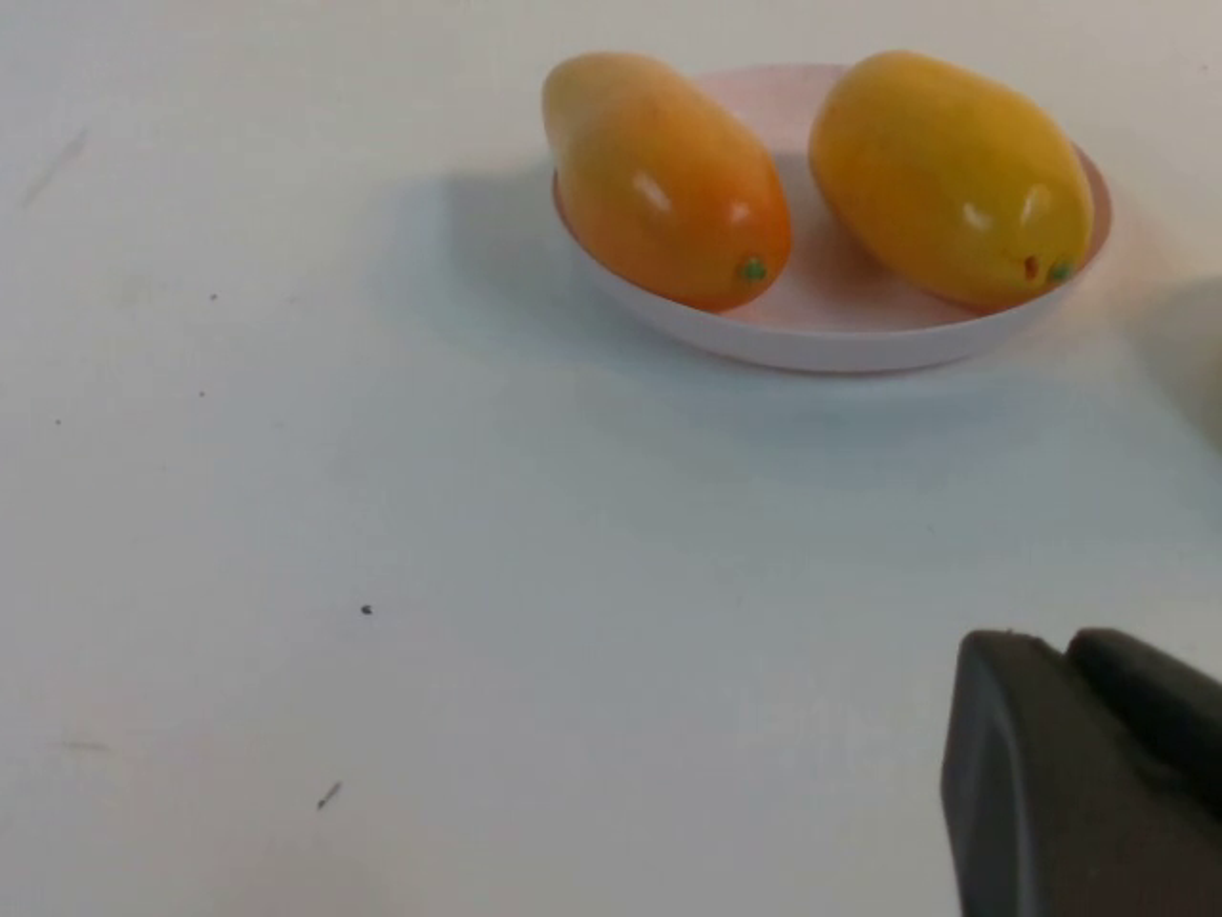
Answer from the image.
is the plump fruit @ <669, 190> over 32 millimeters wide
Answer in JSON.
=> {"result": true}
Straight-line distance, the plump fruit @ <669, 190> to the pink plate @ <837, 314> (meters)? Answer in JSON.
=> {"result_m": 0.074}
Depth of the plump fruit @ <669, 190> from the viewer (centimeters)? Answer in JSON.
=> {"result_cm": 32.9}
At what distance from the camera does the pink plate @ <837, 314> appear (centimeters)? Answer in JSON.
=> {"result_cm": 36.8}
